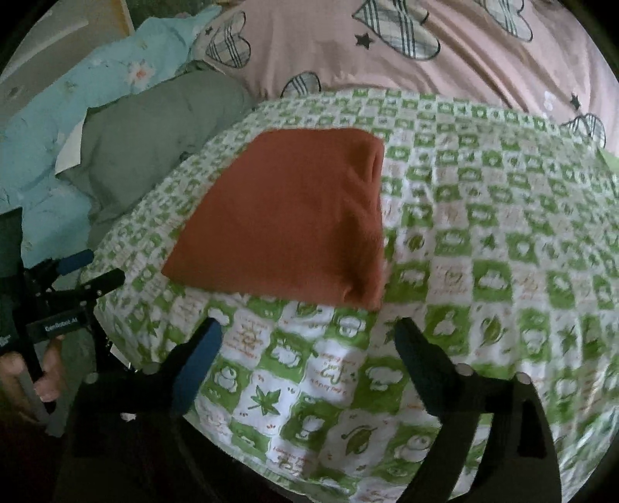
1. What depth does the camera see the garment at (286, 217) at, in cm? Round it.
Somewhere near 24 centimeters.
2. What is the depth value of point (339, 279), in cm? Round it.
Point (339, 279) sits about 19 centimeters away.
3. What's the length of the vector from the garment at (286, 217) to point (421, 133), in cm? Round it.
approx 32 centimeters
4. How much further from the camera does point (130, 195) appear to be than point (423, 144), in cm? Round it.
Looks like 10 centimeters.
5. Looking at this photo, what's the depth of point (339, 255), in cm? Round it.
About 20 centimeters.
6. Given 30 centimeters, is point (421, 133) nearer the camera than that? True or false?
False.
